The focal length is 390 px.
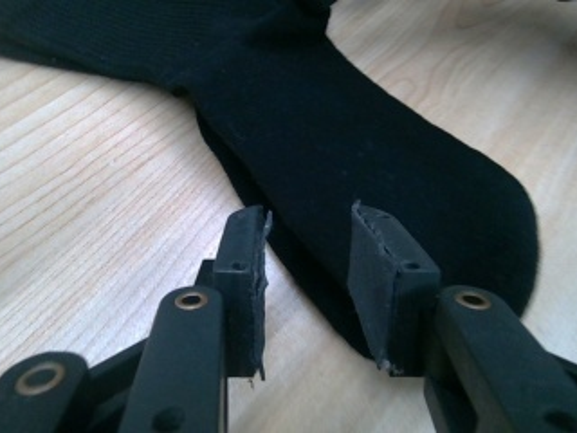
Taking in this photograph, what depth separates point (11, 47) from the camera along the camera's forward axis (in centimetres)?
16.8

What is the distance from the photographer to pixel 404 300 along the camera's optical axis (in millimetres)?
76

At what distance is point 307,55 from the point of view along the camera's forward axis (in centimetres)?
18.3

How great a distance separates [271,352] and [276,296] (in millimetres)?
18

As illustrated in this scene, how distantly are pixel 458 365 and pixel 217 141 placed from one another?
12.4 cm

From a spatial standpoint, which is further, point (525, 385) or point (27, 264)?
point (27, 264)

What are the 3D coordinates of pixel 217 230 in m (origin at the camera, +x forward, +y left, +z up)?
(0.142, 0.026, -0.005)

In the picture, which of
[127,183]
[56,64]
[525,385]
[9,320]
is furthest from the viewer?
[56,64]

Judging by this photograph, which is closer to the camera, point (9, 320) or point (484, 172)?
point (9, 320)

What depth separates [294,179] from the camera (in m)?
0.144

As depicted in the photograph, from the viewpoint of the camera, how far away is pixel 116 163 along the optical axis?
15.0 cm

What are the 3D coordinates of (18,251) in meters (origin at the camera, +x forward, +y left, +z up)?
(0.130, 0.093, -0.012)

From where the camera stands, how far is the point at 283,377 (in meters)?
0.121

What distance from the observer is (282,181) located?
14.2 cm

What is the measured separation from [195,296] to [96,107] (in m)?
0.128

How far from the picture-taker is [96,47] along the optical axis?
0.170 meters

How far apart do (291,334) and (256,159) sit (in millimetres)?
64

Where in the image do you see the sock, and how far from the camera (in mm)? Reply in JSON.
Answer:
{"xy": [354, 136], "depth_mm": 163}
